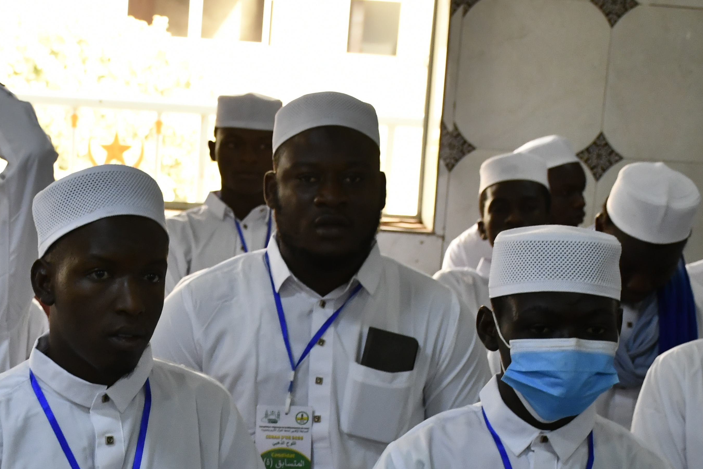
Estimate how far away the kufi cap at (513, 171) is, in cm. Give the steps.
Endpoints: (479, 174), (547, 169)
Actual size ≈ 16.3 cm
Size in the image = √((547 - 479)² + (174 - 169)²) = 68 px
Focal length ≈ 2080 px
Depth = focal length · actual size / size in the image = 2080 · 16.3 / 68 = 498.6 cm
